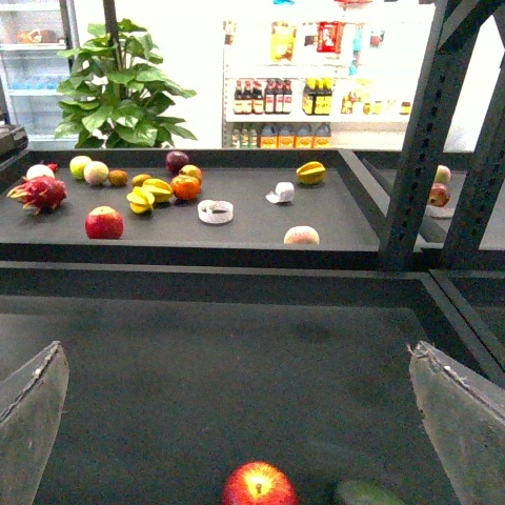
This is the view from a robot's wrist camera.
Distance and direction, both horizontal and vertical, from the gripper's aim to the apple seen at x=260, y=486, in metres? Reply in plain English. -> Relative to where the gripper currently aims, the apple seen at x=260, y=486 lies 0.060 m right and 0.359 m down.
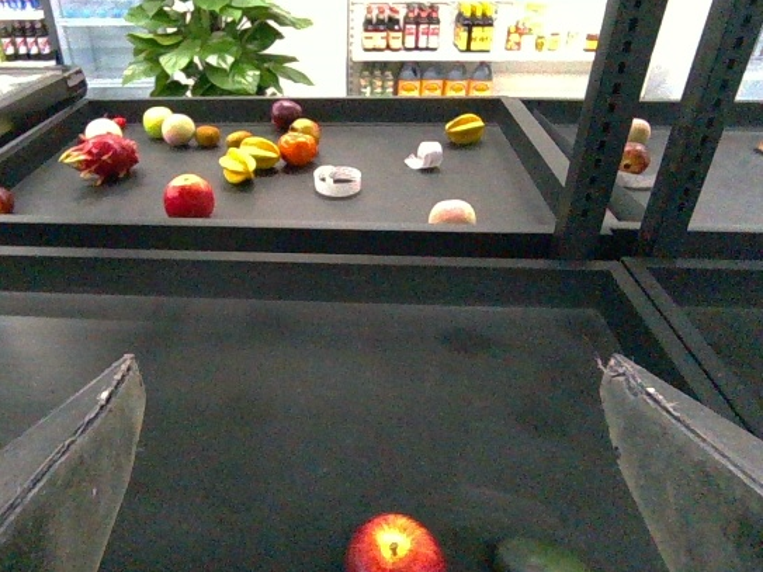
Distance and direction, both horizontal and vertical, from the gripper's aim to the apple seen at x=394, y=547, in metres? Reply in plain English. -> Relative to where the gripper currently aims, the apple seen at x=394, y=547 lies 0.055 m right and 0.360 m down.
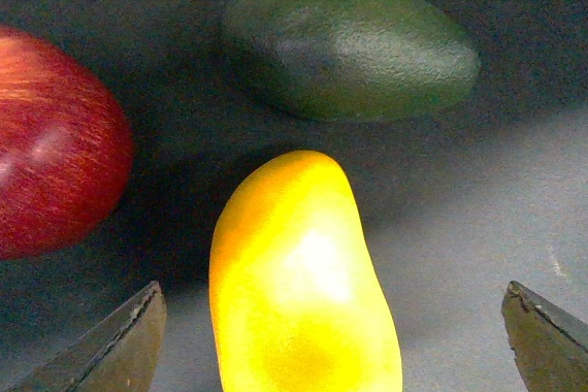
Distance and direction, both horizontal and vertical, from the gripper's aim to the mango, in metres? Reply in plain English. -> Relative to where the gripper currently aims, the mango lies 0.005 m left and 0.019 m down.
